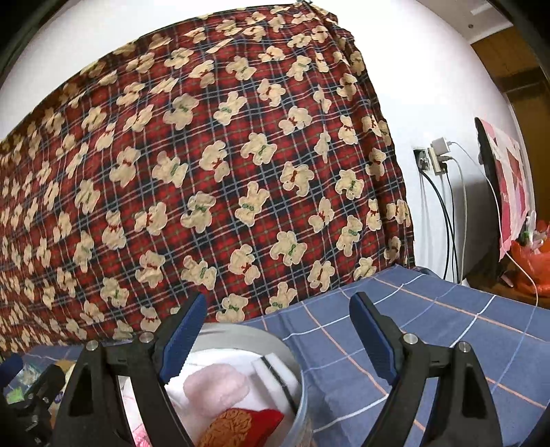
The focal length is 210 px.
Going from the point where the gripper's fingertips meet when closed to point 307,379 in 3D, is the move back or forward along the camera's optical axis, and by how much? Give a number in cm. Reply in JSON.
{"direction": "forward", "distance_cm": 8.5}

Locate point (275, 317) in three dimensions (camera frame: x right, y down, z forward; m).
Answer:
(-0.003, 0.162, 0.405)

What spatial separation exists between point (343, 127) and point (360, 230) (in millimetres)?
249

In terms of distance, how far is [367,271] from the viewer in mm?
478

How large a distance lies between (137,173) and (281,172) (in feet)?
0.946

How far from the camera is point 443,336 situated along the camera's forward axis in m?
0.194

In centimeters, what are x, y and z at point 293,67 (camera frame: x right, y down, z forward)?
(3.8, -41.5, 39.5)

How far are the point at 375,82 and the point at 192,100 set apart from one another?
1.754ft

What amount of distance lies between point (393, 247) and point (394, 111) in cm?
41.7

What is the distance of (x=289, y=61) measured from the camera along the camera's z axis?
0.396 metres

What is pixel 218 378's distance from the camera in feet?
0.643

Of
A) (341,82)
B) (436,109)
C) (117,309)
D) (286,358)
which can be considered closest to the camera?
(286,358)

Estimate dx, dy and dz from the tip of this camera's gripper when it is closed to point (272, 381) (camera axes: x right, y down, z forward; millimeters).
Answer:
(-6, 91, 27)

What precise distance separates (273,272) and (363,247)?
22.1 centimetres

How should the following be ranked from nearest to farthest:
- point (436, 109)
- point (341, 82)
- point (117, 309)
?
point (117, 309) < point (341, 82) < point (436, 109)

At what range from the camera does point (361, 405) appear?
0.151m

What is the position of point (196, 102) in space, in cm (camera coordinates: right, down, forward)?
(-16.5, -27.5, 34.5)

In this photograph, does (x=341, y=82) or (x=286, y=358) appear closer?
(x=286, y=358)

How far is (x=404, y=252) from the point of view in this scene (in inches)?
18.23

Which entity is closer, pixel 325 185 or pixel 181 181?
pixel 181 181

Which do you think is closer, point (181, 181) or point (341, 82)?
point (181, 181)

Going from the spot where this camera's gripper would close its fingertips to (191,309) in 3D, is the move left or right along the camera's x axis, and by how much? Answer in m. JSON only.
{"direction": "left", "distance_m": 0.044}

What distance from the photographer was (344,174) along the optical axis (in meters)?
0.449

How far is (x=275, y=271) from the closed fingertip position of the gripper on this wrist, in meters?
0.301

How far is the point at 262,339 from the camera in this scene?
0.246m

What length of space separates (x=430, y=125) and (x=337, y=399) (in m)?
0.813

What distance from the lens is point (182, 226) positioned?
369mm
